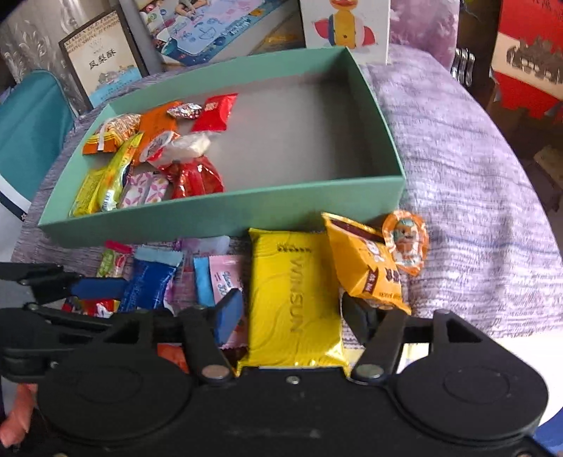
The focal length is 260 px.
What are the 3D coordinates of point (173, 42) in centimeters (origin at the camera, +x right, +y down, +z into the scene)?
(-23.9, -38.7, 38.9)

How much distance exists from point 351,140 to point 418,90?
6.53 inches

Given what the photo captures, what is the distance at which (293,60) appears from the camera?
0.30 metres

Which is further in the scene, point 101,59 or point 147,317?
point 101,59

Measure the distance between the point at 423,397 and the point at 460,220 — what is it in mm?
188

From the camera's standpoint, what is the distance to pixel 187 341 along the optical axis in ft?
0.22

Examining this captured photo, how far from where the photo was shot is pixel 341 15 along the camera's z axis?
0.30 metres

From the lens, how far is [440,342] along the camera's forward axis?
0.06 metres

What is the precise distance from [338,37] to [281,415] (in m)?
0.47

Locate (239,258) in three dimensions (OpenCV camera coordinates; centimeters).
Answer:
(-3.6, 1.8, 18.0)

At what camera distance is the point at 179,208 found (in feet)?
0.58

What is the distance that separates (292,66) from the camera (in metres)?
0.31

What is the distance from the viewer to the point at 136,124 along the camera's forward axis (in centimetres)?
30.6

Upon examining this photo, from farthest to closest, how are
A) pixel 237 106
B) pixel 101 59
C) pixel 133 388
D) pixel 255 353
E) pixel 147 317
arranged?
pixel 101 59 → pixel 237 106 → pixel 255 353 → pixel 147 317 → pixel 133 388

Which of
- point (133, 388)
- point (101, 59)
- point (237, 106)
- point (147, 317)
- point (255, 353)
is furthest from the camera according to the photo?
point (101, 59)

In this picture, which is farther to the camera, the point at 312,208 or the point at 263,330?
the point at 312,208

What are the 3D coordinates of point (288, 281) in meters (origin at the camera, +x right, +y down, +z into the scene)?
(-0.002, 0.029, 0.158)

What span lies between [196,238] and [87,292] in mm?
103

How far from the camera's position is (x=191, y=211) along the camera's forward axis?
0.18m

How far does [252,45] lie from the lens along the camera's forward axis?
0.41 m

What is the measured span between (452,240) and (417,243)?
0.03 metres

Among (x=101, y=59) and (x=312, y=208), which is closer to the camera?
(x=312, y=208)

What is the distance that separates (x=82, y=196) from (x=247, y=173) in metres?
0.21
